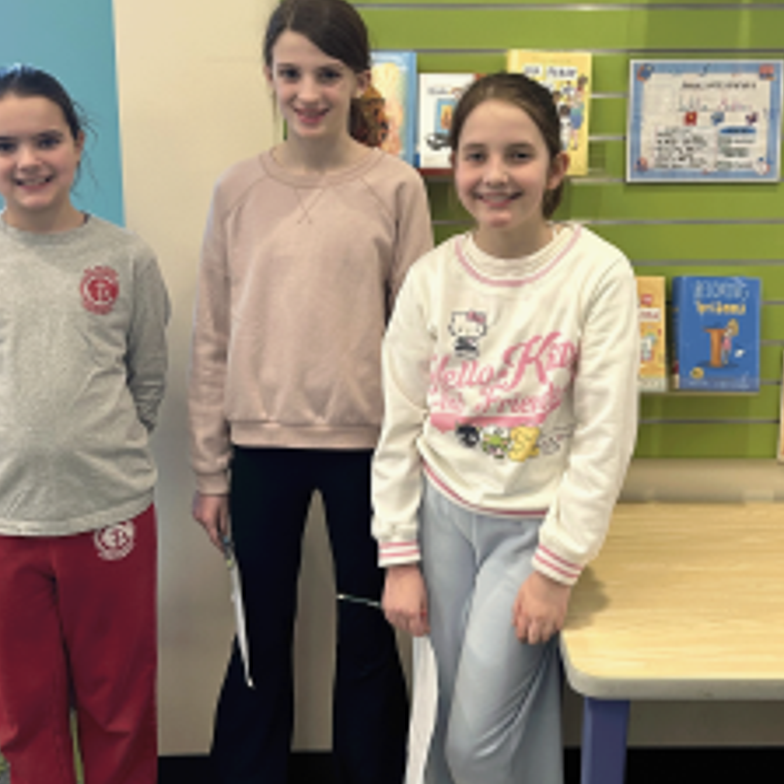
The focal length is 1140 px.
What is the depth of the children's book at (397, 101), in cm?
204.1
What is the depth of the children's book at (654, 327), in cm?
211.3
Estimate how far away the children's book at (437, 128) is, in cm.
204.3
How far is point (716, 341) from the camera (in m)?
2.121
